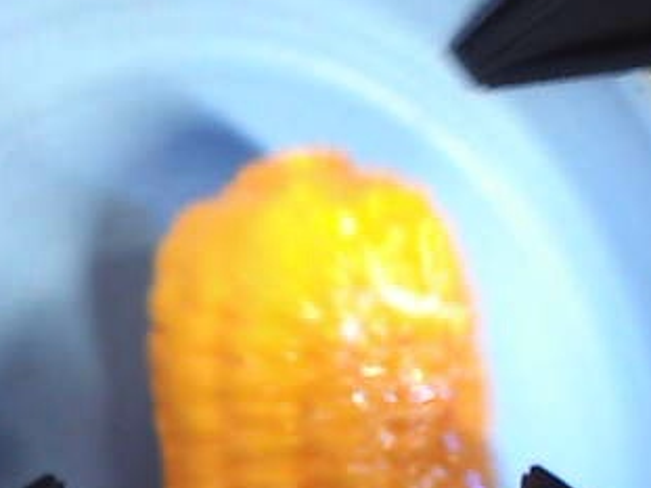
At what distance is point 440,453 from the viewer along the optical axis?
12.9 cm

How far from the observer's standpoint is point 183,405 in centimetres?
13.5

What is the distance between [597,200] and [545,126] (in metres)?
0.03

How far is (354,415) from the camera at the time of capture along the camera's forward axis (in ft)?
0.42

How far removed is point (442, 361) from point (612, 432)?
120 mm

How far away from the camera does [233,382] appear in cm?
13.0

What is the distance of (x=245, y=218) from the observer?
0.443 ft

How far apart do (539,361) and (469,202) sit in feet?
0.13

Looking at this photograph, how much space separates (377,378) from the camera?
0.423ft

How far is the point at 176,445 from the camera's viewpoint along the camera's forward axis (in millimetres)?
136

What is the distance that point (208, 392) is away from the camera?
0.13 metres

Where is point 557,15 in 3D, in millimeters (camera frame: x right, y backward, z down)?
(27, -112, -26)

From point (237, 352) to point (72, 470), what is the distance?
2.07 inches

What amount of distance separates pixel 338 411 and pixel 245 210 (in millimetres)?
32

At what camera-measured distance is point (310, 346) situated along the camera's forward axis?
129mm

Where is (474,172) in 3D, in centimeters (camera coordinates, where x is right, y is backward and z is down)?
(3.5, -22.4, -1.7)

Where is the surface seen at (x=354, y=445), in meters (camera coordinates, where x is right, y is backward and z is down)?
(0.004, -0.126, 0.027)

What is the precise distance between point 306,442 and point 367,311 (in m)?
0.02
